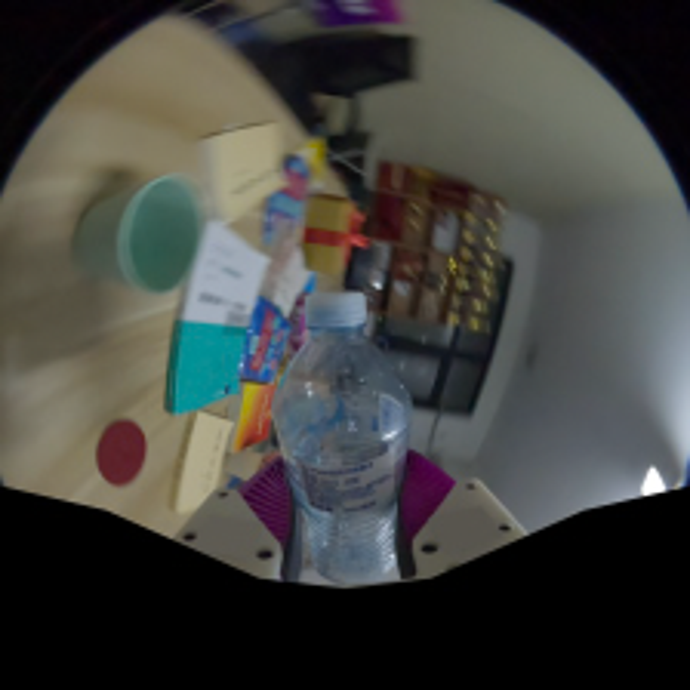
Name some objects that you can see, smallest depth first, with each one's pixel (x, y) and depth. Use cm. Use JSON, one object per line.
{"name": "cream colored box", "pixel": [241, 164], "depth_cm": 30.0}
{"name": "cream colored box", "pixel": [201, 463], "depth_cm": 38.3}
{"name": "blue snack package", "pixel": [284, 214], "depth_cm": 51.5}
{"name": "blue snack package", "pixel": [266, 334], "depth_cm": 56.6}
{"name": "gold box with red ribbon", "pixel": [334, 226], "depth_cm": 63.7}

